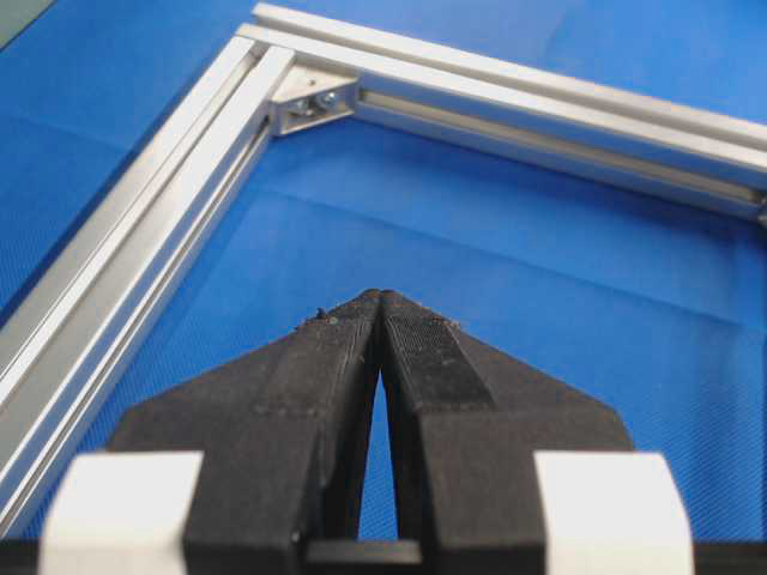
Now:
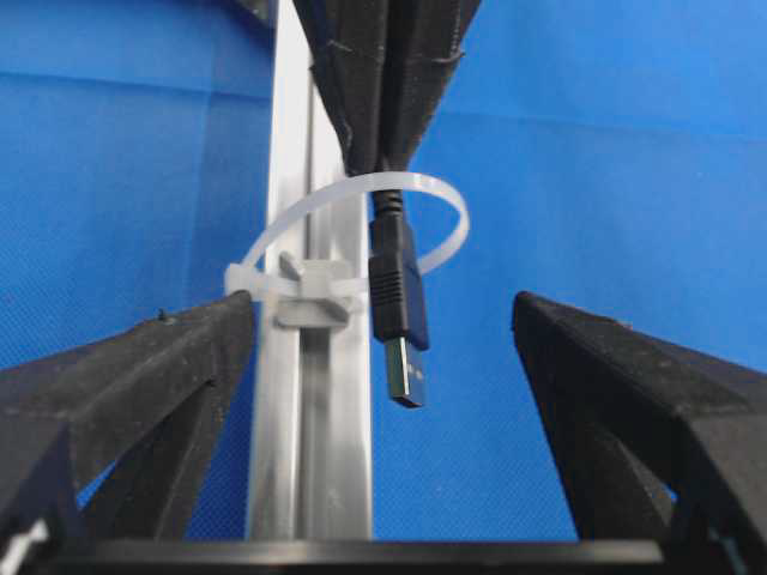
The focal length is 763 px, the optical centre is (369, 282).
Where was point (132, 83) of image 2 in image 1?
[691, 309]
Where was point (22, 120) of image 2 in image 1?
[599, 326]
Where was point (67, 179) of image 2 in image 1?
[643, 392]
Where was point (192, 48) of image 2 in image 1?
[741, 285]
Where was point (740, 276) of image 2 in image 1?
out of view
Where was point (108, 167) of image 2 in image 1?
[677, 387]
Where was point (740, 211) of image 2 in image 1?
out of view
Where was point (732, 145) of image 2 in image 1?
out of view
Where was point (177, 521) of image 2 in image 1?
on the gripper
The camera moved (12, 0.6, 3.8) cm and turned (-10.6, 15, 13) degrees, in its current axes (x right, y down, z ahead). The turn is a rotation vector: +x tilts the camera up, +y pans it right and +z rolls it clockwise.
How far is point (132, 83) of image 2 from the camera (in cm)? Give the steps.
In image 1: (691, 309)
Lens distortion: small
Corrected for the turn = (691, 309) rotated by (10.6, -15, -13) degrees = (462, 123)
Parallax in x = 462 − 132 = 330 px
Pixels from centre = 462 − 369 = 93 px
Depth = (focal length × move right − pixels from centre × move ahead) / parallax = (763 × 12 − 93 × 3.8) / 330 = (9156 − 353.4) / 330 = 8802.6 / 330 = 26.7 cm
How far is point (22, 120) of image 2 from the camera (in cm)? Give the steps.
In image 1: (599, 326)
Lens distortion: small
Corrected for the turn = (599, 326) rotated by (10.6, -15, -13) degrees = (383, 157)
Parallax in x = 383 − 22 = 361 px
Pixels from centre = 383 − 369 = 14 px
Depth = (focal length × move right − pixels from centre × move ahead) / parallax = (763 × 12 − 14 × 3.8) / 361 = (9156 − 53.2) / 361 = 9102.8 / 361 = 25.2 cm
